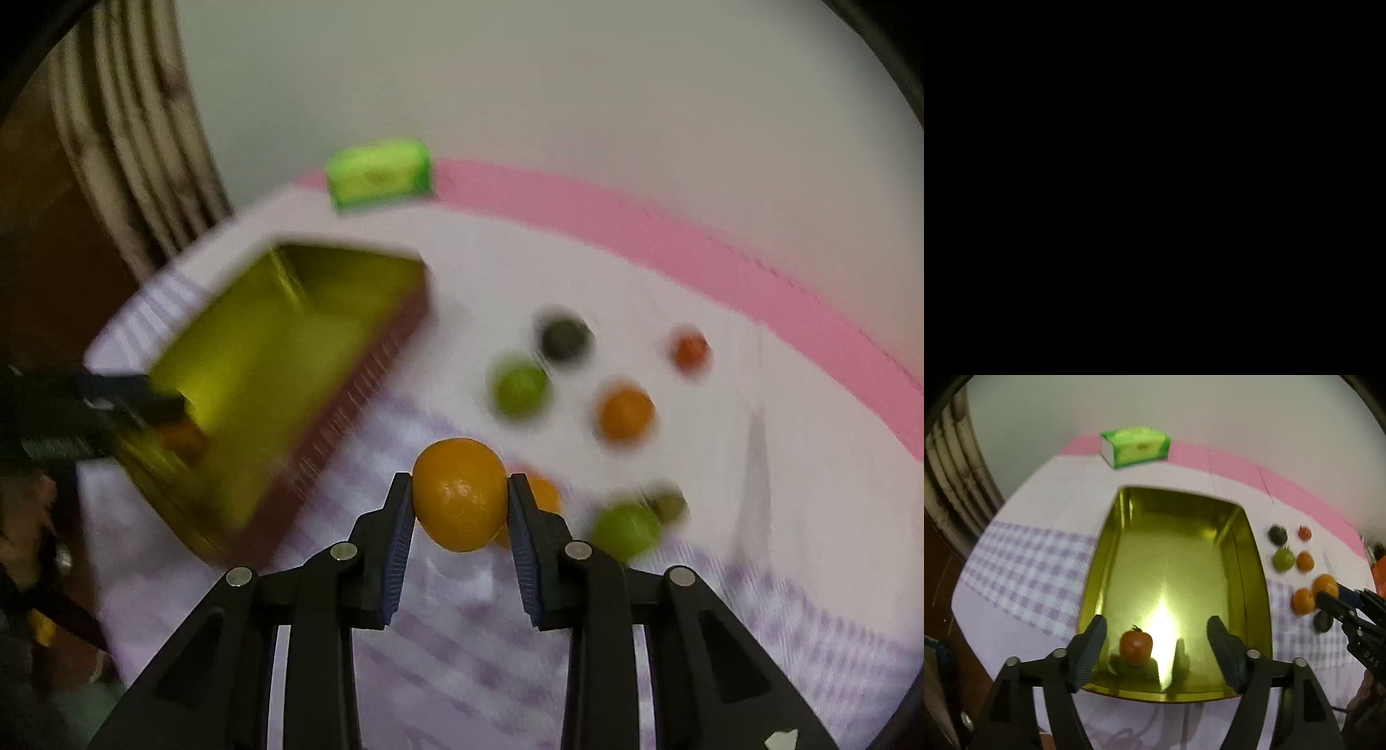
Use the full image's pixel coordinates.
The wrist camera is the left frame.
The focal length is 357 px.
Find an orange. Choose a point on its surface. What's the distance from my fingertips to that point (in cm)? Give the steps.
Where the fingertips would meet: pixel (462, 489), depth ≈ 12.9 cm
Orange: pixel (459, 492), depth ≈ 11.0 cm
Forward = object depth - fingertip depth = 11.0 - 12.9 = -1.9 cm
Right of the fingertips ≈ -0.1 cm
Down from the fingertips ≈ -0.4 cm
Straight-line distance = √(forward² + right² + down²) = √((-1.9)² + (-0.1)² + (-0.4)²) = 1.9 cm
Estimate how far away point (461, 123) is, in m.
0.422
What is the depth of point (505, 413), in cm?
21.0
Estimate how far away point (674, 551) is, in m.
0.161
